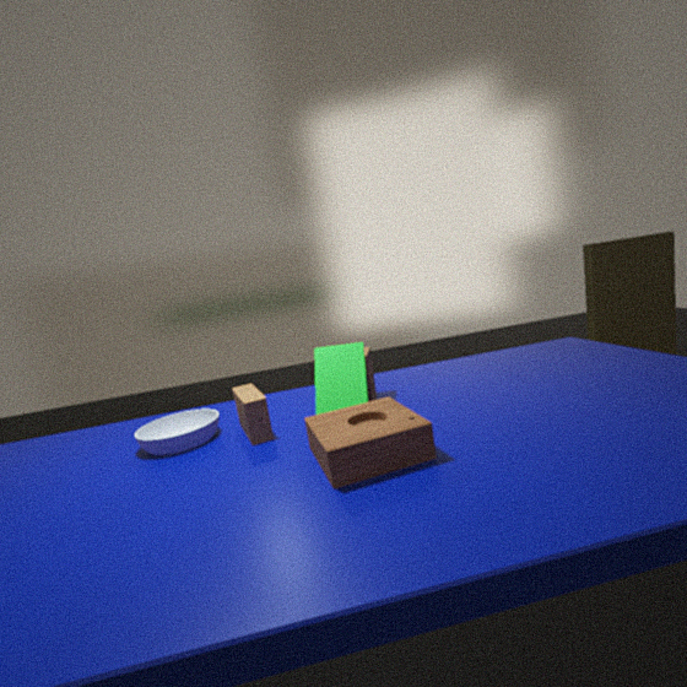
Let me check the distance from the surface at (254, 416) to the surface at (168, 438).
111 millimeters.
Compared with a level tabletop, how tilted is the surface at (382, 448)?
90°.
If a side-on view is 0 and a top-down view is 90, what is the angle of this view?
9°.
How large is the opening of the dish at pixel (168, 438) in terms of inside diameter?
104 millimeters.
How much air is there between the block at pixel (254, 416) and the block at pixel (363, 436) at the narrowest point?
66 millimeters.
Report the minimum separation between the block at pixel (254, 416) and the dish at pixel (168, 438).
26 millimeters.
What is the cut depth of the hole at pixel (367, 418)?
10 millimeters.
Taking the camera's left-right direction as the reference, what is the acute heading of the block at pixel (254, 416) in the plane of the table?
66°.
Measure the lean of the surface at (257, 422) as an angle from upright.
0°.
